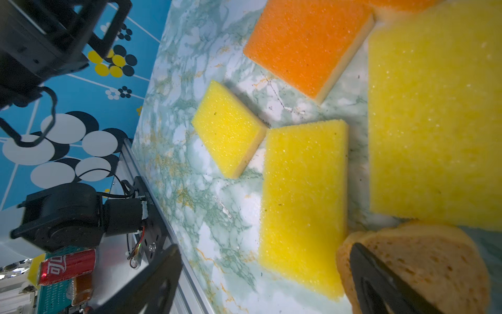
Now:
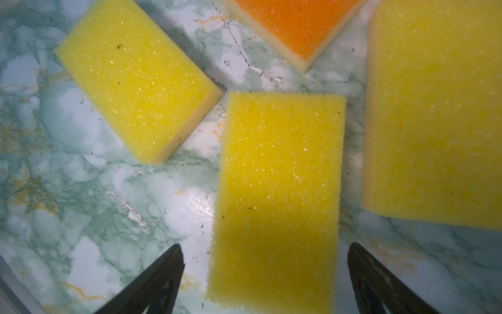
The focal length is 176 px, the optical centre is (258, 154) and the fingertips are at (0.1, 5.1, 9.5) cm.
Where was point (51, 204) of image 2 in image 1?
[191, 203]
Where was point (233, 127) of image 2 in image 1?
[269, 152]
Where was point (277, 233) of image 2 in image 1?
[297, 223]
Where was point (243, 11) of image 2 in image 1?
[274, 75]
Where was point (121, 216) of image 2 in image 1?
[219, 211]
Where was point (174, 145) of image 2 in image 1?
[242, 166]
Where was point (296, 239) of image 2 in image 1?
[309, 227]
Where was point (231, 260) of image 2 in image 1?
[271, 240]
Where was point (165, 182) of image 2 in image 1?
[239, 190]
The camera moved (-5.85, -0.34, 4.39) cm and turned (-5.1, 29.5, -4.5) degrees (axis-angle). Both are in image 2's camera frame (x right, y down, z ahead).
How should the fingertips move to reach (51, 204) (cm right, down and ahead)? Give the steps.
In image 1: (191, 203)
Lens distortion: small, but non-square pixels can throw off triangulation
Depth by eye ≈ 15.2 cm
Right of the camera ≈ -17.9 cm
Down from the camera ≈ 4.1 cm
From the fingertips = (right, down, depth) - fingertips = (-17.9, 4.1, 15.2) - (0.1, 5.1, 9.5) = (-18.0, -1.0, 5.7) cm
Would closing now pinch that exact spot? no
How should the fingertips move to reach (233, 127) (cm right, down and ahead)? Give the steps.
In image 1: (269, 152)
Lens distortion: small
Corrected for the turn = (269, 152) rotated by (5.1, -29.5, 4.5) degrees = (173, 132)
Disparity in x = 173 - 233 = -60 px
Pixels from centre = 173 - 258 = -85 px
Depth = (focal length · move right - pixels from centre · move ahead) / disparity = (176 · (-5.85) - (-85) · 4.39) / (-60) = (-1029.6 - (-373.15)) / (-60) = -656.45 / (-60) = 10.9 cm
Right of the camera ≈ -1.5 cm
Down from the camera ≈ -1.5 cm
From the fingertips = (right, down, depth) - fingertips = (-1.5, -1.5, 10.9) - (0.1, 5.1, 9.5) = (-1.6, -6.6, 1.4) cm
Would closing now pinch that exact spot? no
